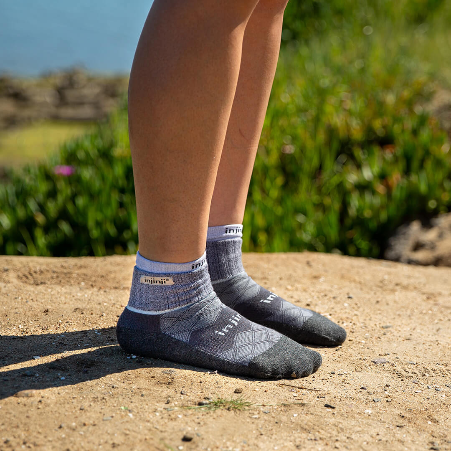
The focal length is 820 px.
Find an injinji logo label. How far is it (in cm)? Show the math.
Position in the image: (156, 280)
Edge pixels: (140, 279), (173, 282)
Size in pixels = √((173 − 140)² + (282 − 279)²) = 33 px
Actual size ≈ 3.9 cm
Distance from the camera = focal length × actual size ÷ size in pixels = 820 × 3.9 ÷ 33 = 96.9 cm
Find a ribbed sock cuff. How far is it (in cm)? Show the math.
Position in the image: (168, 287)
Edge pixels: (130, 294), (210, 281)
Size in pixels = √((210 − 130)² + (294 − 281)²) = 81 px
Actual size ≈ 9.7 cm
Distance from the camera = focal length × actual size ÷ size in pixels = 820 × 9.7 ÷ 81 = 98.2 cm
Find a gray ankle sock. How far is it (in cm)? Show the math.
Position in the image: (203, 325)
Edge pixels: (130, 295), (311, 372)
Size in pixels = √((311 − 130)² + (372 − 295)²) = 197 px
Actual size ≈ 23.5 cm
Distance from the camera = focal length × actual size ÷ size in pixels = 820 × 23.5 ÷ 197 = 97.8 cm
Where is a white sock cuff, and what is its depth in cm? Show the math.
Position in the image: (168, 266)
Edge pixels: (136, 265), (203, 265)
Size in pixels = 203 − 136 = 67 px
Actual size ≈ 7.9 cm
Distance from the camera = focal length × actual size ÷ size in pixels = 820 × 7.9 ÷ 67 = 96.7 cm
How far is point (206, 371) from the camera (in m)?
0.973
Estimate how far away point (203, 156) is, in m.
0.907
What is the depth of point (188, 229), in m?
0.928
